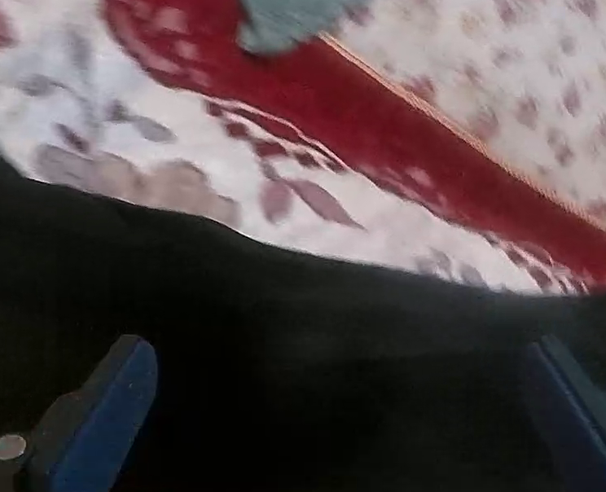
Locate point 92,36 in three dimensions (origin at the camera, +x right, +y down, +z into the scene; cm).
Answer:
(-15.9, -15.1, 32.4)

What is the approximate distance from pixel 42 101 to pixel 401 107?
31.2cm

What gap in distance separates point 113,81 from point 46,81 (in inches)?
2.26

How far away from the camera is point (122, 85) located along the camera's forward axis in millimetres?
340

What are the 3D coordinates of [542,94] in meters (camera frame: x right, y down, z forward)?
(0.245, -0.152, 0.453)

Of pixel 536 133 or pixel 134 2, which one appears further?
pixel 536 133

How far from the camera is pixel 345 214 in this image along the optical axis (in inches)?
14.24

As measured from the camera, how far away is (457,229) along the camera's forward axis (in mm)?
410

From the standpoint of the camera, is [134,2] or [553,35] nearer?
[134,2]

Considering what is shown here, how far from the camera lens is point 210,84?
39.4 centimetres

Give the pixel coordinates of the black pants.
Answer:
[263, 348]

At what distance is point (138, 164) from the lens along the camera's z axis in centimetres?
31.6

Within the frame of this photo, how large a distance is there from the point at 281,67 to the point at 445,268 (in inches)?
8.56

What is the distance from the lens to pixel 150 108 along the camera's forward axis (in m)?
0.35

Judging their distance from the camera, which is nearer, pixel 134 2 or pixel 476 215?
pixel 134 2

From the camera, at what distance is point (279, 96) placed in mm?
417

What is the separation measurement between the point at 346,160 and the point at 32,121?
0.25m

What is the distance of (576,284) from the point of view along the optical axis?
44.8 cm
